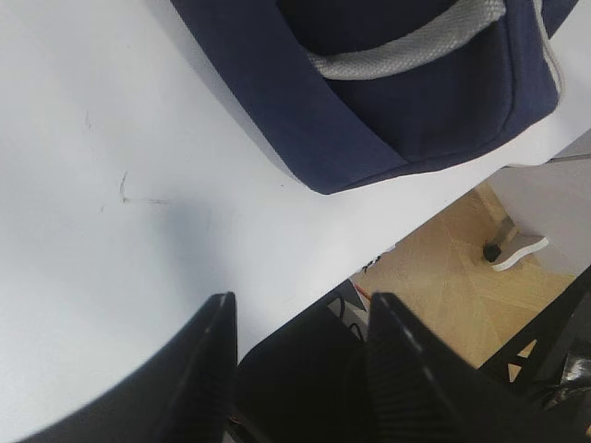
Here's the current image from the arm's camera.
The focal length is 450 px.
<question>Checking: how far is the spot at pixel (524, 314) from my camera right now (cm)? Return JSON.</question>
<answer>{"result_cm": 146.0}</answer>
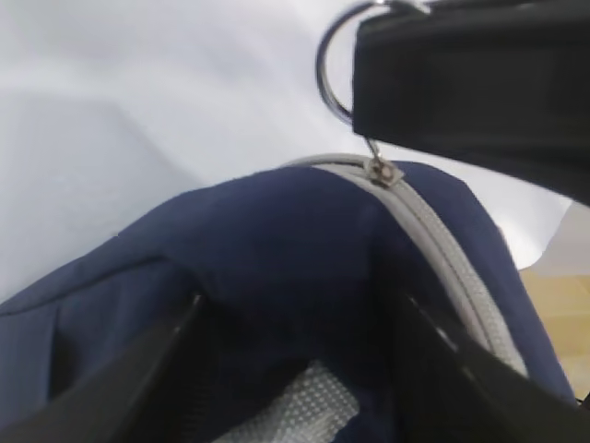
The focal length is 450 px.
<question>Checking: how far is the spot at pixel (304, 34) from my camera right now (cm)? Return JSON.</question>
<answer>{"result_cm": 33.8}</answer>
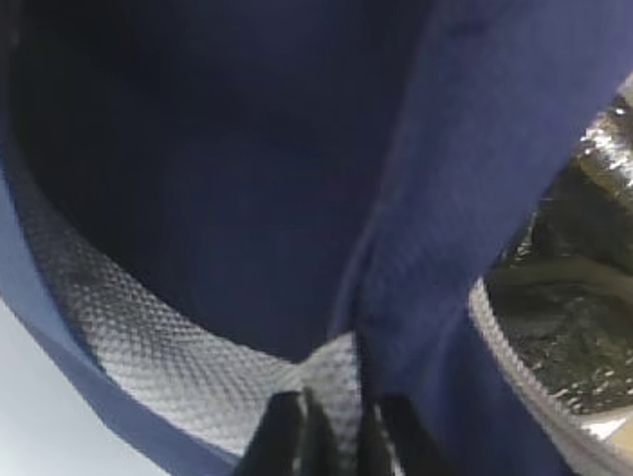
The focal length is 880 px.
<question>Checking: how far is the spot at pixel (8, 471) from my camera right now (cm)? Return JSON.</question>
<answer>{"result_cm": 26.5}</answer>
